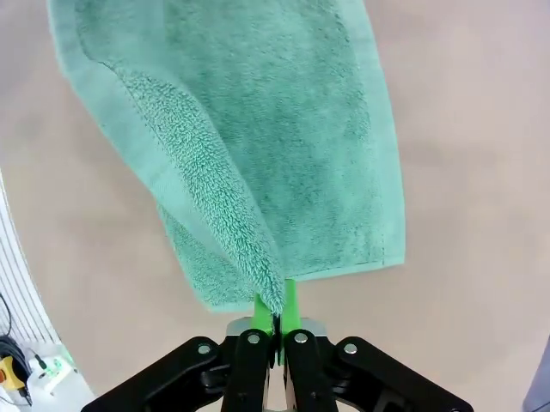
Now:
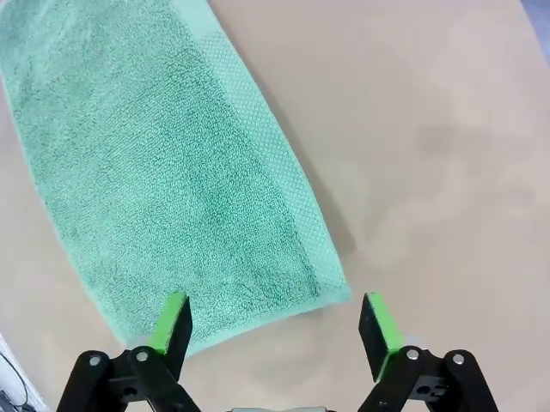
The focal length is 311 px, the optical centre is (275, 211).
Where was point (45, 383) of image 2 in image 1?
[75, 318]
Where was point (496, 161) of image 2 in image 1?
[528, 192]
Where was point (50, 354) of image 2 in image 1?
[97, 288]
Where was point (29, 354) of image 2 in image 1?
[65, 285]
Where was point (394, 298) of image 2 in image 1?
[445, 271]
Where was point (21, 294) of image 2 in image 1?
[80, 221]
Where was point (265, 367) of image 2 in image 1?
[336, 314]
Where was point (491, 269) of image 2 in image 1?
[508, 265]
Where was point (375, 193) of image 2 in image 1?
[454, 193]
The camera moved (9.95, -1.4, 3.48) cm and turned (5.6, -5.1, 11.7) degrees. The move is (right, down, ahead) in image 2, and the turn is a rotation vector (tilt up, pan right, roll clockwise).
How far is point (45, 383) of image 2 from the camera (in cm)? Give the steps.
Match in image 1: (75, 318)
Lens distortion: too large to triangulate
Depth ≈ 24.3 cm
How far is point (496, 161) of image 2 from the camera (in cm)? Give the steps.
Match in image 1: (528, 192)
Lens distortion: too large to triangulate
Depth ≈ 16.0 cm
